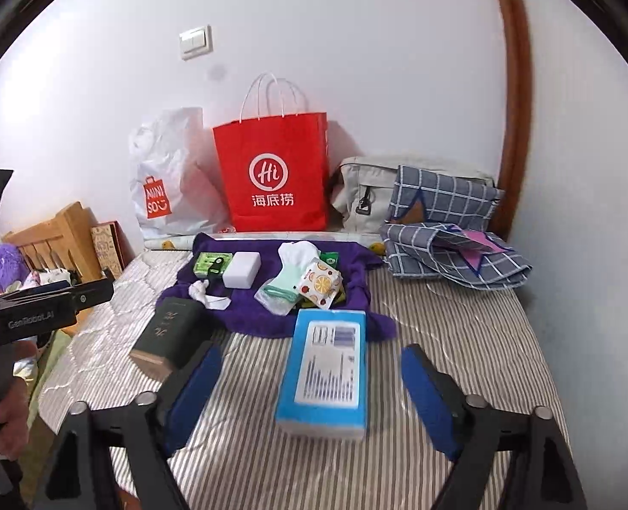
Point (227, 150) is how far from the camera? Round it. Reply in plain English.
In this image, the depth of point (227, 150) is roughly 20 inches.

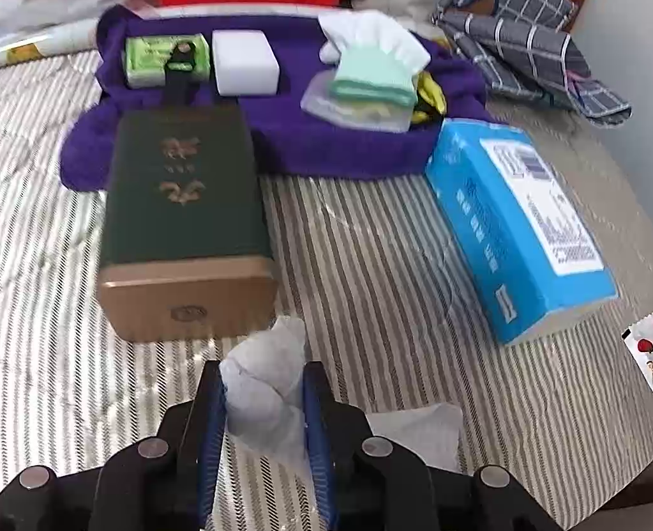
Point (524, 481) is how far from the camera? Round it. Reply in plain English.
In this image, the depth of point (524, 481) is roughly 8 inches.

